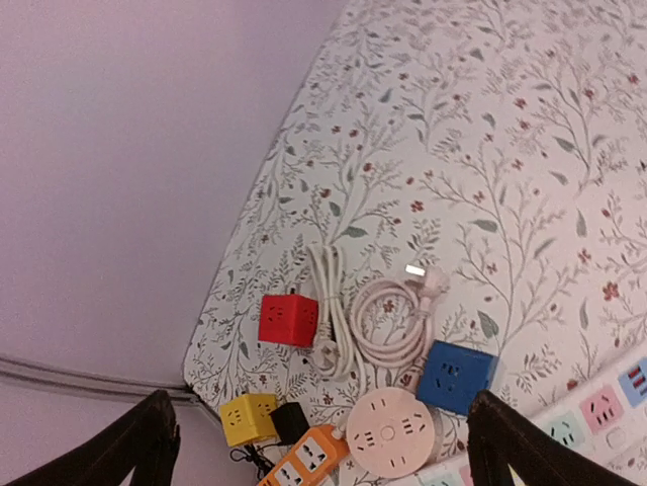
Sweeping the black adapter at pixel (288, 417) away from the blue plug at pixel (459, 372) means moving it which way in the image, left or right?
Answer: Left.
Cutting a strip off one side of this photo to lose the power strip at pixel (598, 419) but keep the blue plug at pixel (459, 372), which side should I cut, left or right?
Answer: Right.
With x increasing rightward in the image, would sorting the list [the black adapter at pixel (288, 417), the power strip at pixel (598, 419)] by descending x leave it unchanged?
Answer: No.
If this scene were split into depth-ordered layers for compositing, would the layer for the black adapter at pixel (288, 417) sit above the layer for the power strip at pixel (598, 419)?
Answer: No.
